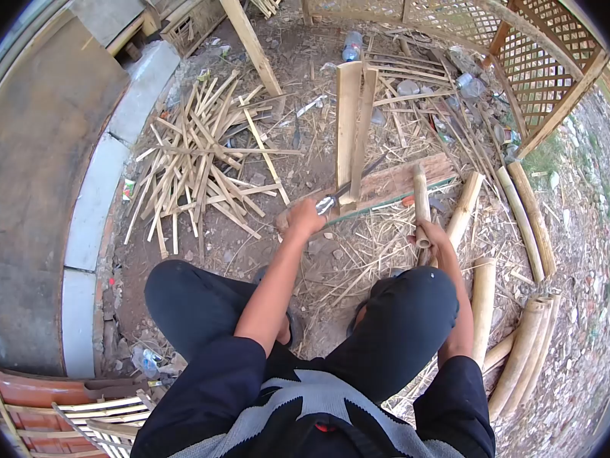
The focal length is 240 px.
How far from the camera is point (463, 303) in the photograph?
37.0cm

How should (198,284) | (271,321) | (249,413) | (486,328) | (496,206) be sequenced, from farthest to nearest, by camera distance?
1. (496,206)
2. (486,328)
3. (271,321)
4. (198,284)
5. (249,413)

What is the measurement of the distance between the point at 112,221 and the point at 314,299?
99.9cm

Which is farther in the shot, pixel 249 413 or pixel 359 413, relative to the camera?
pixel 359 413

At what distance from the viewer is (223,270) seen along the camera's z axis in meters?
0.798

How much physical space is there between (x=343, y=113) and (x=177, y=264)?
0.396 meters

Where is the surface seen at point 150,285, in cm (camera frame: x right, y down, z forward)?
(-25.9, 9.2, 32.3)

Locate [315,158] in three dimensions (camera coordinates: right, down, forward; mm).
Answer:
(41, -266, 864)

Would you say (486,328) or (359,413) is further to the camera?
(486,328)

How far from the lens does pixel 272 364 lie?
470mm

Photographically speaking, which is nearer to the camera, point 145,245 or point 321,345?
point 321,345

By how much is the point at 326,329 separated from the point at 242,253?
389 millimetres

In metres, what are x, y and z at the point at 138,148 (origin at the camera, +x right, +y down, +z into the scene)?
(-0.828, -0.410, 0.900)

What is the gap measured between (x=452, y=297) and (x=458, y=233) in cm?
55.2

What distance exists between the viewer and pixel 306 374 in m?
0.402

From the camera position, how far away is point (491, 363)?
554mm

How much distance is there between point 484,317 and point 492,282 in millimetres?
128

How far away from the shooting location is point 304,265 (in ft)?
2.568

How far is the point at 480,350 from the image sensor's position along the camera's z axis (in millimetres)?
549

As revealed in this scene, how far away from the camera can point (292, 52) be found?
3.330 ft

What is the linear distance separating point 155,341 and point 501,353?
1392mm

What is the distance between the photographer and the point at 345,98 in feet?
1.177

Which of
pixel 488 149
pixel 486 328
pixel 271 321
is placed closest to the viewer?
pixel 271 321
